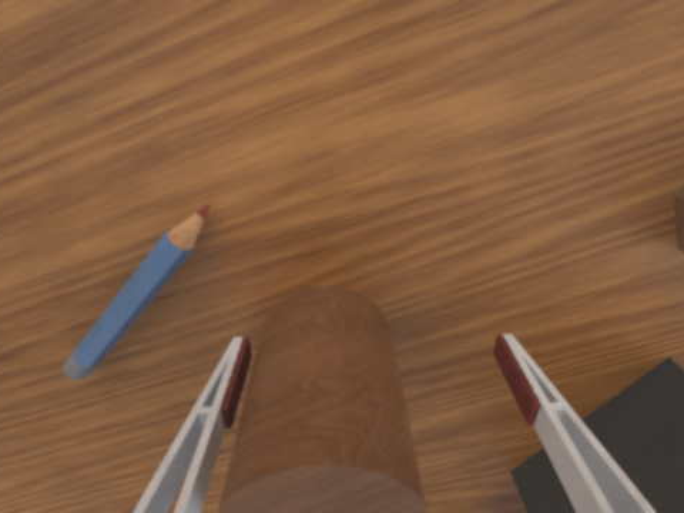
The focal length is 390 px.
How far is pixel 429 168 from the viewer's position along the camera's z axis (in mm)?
117

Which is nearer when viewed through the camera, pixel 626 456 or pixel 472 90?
pixel 472 90

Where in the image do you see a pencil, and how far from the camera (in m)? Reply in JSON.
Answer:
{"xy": [136, 297], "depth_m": 0.126}

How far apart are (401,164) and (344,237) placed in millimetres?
29

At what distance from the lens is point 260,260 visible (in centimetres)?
13.1

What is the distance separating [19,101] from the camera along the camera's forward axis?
106 millimetres

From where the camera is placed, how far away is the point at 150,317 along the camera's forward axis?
0.142 metres

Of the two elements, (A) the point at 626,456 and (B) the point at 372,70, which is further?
(A) the point at 626,456

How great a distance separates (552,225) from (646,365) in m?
0.086

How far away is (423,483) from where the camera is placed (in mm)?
197

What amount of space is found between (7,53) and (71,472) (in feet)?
0.591

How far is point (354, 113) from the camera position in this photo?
0.109m

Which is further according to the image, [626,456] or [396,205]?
[626,456]

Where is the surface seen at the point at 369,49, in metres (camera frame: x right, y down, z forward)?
(0.007, -0.054, 0.101)

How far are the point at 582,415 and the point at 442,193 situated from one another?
13.1cm

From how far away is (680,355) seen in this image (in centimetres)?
15.8

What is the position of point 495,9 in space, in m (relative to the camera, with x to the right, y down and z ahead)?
(0.039, -0.063, 0.098)

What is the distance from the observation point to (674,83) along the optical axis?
0.107 metres
